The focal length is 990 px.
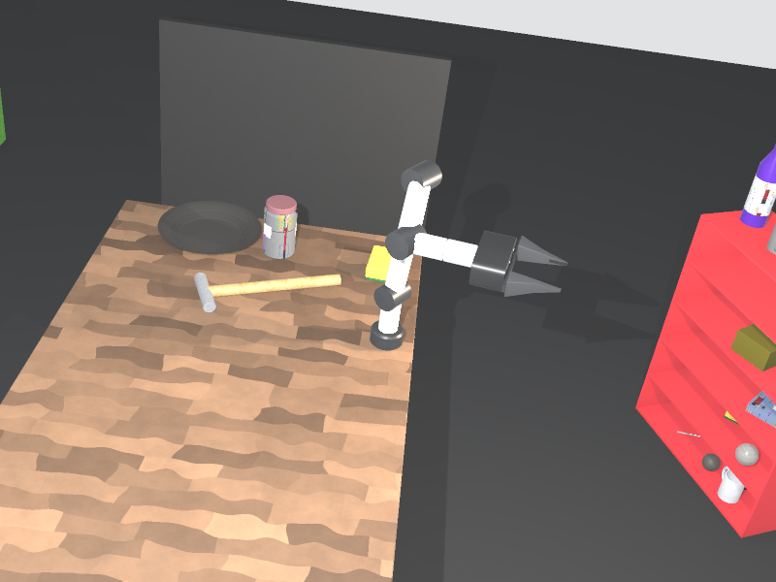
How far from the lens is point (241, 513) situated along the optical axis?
1.608 meters

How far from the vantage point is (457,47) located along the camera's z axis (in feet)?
20.144

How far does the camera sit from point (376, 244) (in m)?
2.340

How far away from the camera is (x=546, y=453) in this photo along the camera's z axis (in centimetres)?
317.9

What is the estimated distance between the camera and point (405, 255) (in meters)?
1.713

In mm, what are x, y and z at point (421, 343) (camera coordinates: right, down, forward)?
(121, 192, 3583)

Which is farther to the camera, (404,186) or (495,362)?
(495,362)

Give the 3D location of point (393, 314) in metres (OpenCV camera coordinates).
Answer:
(0.011, 0.047, 1.972)

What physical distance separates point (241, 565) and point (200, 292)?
706 mm

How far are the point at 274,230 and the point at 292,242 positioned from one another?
0.193ft

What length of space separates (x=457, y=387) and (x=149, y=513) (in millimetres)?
1919

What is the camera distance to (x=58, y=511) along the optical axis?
1567 mm

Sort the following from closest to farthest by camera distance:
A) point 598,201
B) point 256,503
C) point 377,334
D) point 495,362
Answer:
point 256,503 → point 377,334 → point 495,362 → point 598,201

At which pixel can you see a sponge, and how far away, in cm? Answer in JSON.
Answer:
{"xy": [377, 265], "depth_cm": 220.8}

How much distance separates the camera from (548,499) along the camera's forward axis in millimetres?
3012

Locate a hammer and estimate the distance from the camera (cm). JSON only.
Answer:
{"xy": [257, 287], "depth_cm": 210.4}

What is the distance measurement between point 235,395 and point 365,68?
1.038 m

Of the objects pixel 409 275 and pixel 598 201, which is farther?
pixel 598 201

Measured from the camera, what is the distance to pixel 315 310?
6.867 feet
